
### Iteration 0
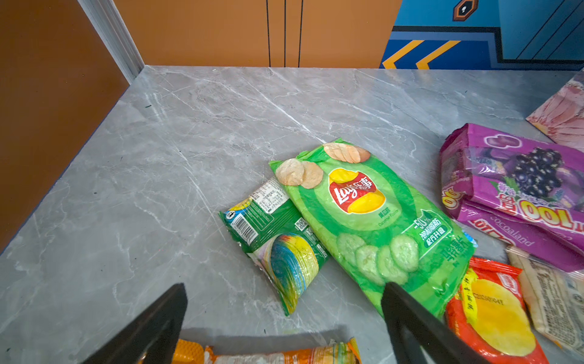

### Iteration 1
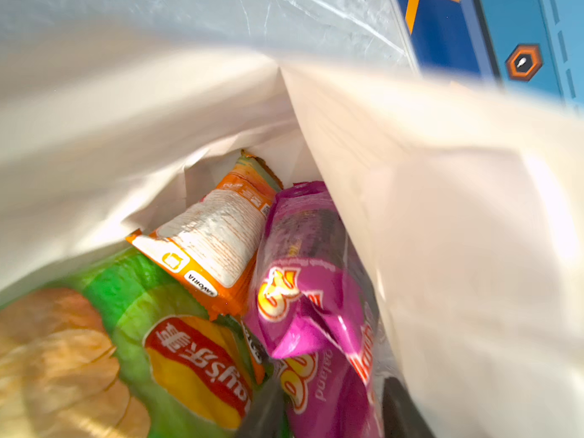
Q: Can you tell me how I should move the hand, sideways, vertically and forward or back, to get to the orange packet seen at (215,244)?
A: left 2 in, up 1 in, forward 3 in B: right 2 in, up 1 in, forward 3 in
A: A
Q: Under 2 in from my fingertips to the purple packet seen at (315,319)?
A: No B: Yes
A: B
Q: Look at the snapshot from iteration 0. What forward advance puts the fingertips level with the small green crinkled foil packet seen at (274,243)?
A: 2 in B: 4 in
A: B
